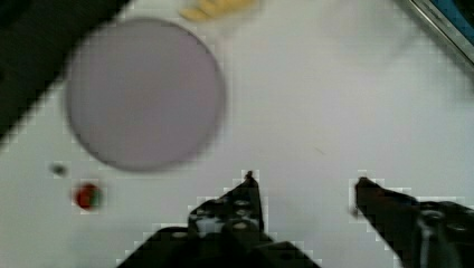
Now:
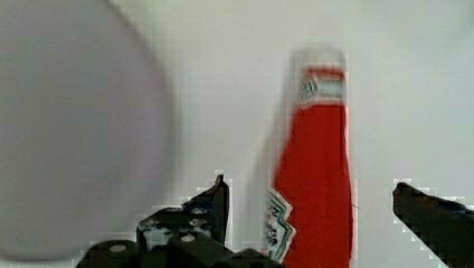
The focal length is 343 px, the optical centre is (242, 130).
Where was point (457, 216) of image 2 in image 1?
on the gripper
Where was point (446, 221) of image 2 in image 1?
on the gripper
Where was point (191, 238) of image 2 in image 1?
on the gripper
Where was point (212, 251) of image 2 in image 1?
on the gripper
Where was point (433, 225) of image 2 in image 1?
on the gripper
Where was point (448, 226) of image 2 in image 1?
on the gripper
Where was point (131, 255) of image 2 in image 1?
on the gripper
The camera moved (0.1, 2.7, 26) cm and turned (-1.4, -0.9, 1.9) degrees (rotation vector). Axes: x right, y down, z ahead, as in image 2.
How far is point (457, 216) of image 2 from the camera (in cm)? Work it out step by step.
Same point in image 1: it moves with the camera, so can't triangulate
Estimated depth ≈ 12.4 cm
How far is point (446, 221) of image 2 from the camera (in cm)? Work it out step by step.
Same point in image 1: it moves with the camera, so can't triangulate
Estimated depth ≈ 12.8 cm
